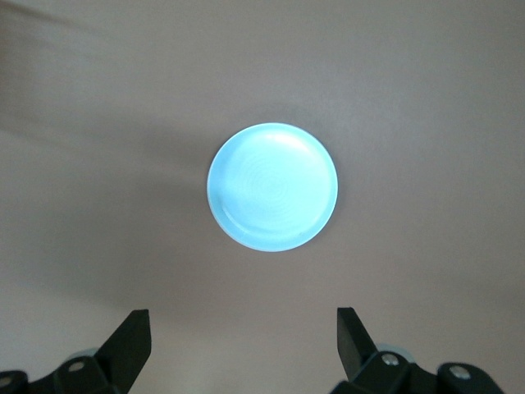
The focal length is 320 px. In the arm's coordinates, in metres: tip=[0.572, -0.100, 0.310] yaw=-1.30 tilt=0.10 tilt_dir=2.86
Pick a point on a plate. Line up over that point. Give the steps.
Plate: at (272, 185)
Where the gripper would land: (265, 196)
Offset right in the image ≈ 0.010 m
Offset up in the image ≈ 0.018 m
Image right, in the arm's axes = (cos(yaw), sin(yaw)) = (cos(-1.30), sin(-1.30)) = (0.267, -0.964)
Image up, in the arm's axes = (-sin(yaw), cos(yaw)) = (0.964, 0.267)
Move = offset right × image right + offset up × image up = 0.010 × (0.267, -0.964) + 0.018 × (0.964, 0.267) = (0.020, -0.005) m
New position = tip + move = (0.572, -0.100) + (0.020, -0.005) = (0.592, -0.105) m
Distance to move = √(0.020² + (-0.005)²) = 0.021 m
Lined up already (within 0.02 m)? 0.021 ≥ 0.02, so no
